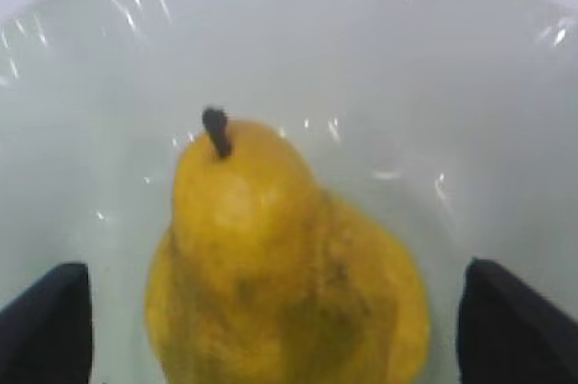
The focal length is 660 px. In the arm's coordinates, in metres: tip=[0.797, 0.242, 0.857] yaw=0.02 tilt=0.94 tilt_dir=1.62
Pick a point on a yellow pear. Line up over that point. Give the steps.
Yellow pear: at (286, 310)
Spot straight below the gripper: (277, 341)
Gap right in the picture ≈ 0.001 m
Gap up in the picture ≈ 0.005 m
Picture right, in the arm's axes = (cos(yaw), sin(yaw)) = (cos(0.02), sin(0.02)) = (1.000, 0.020)
Picture up, in the arm's axes = (-sin(yaw), cos(yaw)) = (-0.020, 1.000)
Move = gap right * picture right + gap up * picture up = 0.001 * (1.000, 0.020) + 0.005 * (-0.020, 1.000) = (0.001, 0.005) m
Goal = tip + move = (0.797, 0.242) + (0.001, 0.005) = (0.798, 0.247) m
Length of the move = sqrt(0.001^2 + 0.005^2) = 0.005 m
Lined up before the move (within 0.02 m)? 0.005 < 0.02, so yes
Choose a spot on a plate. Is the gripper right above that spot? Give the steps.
Plate: at (443, 95)
Spot straight below the gripper: (277, 341)
Gap right in the picture ≈ 0.052 m
Gap up in the picture ≈ 0.086 m
Picture right, in the arm's axes = (cos(yaw), sin(yaw)) = (cos(0.02), sin(0.02)) = (1.000, 0.020)
Picture up, in the arm's axes = (-sin(yaw), cos(yaw)) = (-0.020, 1.000)
Move = gap right * picture right + gap up * picture up = 0.052 * (1.000, 0.020) + 0.086 * (-0.020, 1.000) = (0.050, 0.087) m
Goal = tip + move = (0.797, 0.242) + (0.050, 0.087) = (0.847, 0.329) m
Length of the move = sqrt(0.050^2 + 0.087^2) = 0.100 m
Lined up (within 0.02 m)? 0.100 >= 0.02, so no
